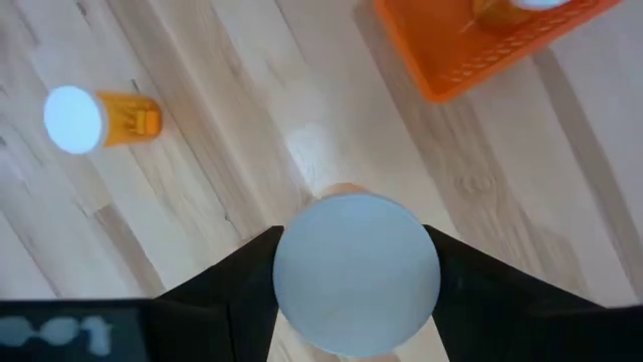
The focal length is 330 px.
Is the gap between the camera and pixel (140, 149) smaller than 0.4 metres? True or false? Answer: true
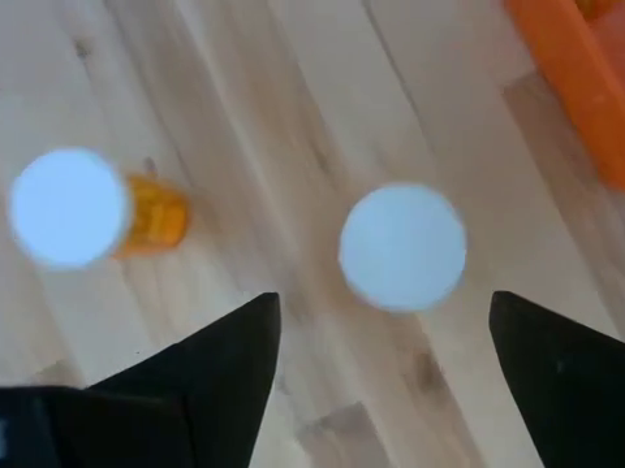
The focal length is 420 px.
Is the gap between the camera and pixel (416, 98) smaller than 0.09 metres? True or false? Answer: false
